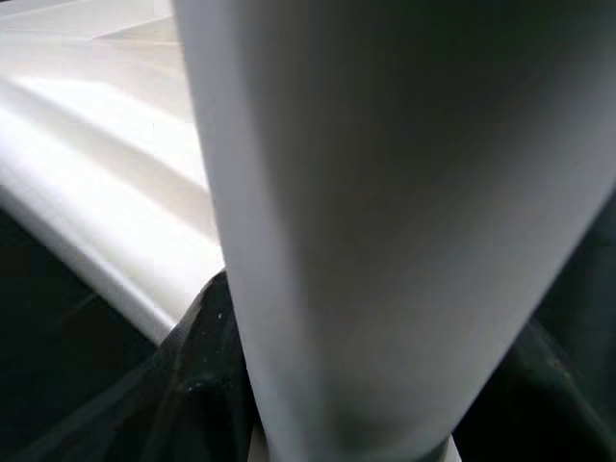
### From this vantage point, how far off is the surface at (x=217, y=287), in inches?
2.8 in

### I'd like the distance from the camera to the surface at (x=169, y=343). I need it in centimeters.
6.2 cm

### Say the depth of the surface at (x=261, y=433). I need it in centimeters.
6.5 cm

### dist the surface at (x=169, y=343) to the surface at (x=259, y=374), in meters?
0.015 m

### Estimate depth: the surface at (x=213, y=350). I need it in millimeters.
59 mm

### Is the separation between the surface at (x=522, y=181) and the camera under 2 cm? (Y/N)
N

